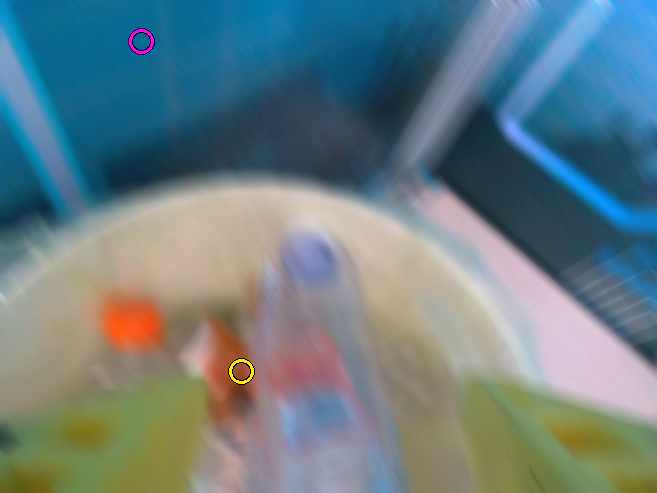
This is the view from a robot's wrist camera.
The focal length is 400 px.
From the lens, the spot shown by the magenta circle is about 0.18 m away.
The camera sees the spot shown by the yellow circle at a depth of 0.28 m.
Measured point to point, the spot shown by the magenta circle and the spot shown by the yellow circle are 0.21 m apart.
